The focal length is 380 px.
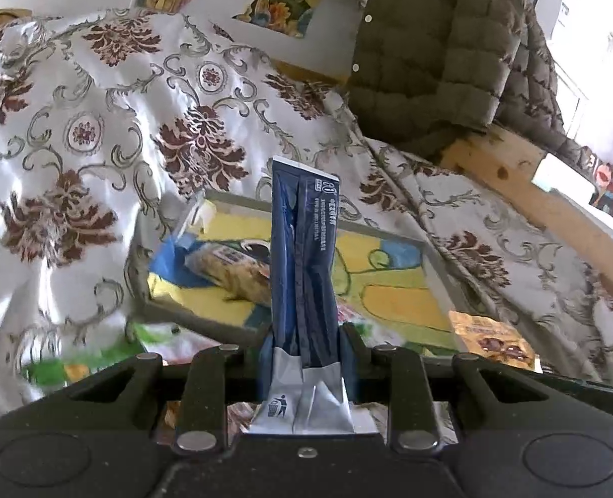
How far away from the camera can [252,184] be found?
1.956ft

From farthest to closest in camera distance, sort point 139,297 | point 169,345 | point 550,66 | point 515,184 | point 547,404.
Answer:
point 550,66
point 515,184
point 139,297
point 169,345
point 547,404

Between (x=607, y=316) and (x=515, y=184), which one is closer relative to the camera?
(x=607, y=316)

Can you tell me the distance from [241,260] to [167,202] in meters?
0.166

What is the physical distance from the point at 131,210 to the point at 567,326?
0.598 m

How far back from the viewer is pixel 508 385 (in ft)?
0.262

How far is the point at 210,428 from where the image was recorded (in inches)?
2.51

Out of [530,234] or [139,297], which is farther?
[530,234]

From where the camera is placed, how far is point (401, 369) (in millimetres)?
89

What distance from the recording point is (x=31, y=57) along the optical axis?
47.7cm

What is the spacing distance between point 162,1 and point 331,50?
0.560 m

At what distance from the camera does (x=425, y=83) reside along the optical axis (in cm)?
79.9

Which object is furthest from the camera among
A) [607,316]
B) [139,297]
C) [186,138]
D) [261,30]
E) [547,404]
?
[261,30]

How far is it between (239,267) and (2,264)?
0.791ft

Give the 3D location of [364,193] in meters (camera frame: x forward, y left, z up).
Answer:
(0.710, -0.110, 0.106)

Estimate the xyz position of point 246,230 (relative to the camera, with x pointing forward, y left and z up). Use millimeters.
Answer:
(505, 81, 25)

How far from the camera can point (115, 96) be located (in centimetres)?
49.1

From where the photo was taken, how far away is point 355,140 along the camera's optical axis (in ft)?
2.661

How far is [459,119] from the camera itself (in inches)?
28.11

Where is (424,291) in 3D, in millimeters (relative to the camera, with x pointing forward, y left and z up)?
(507, -164, -60)

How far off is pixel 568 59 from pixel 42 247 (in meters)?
2.167

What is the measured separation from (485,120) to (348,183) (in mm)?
330
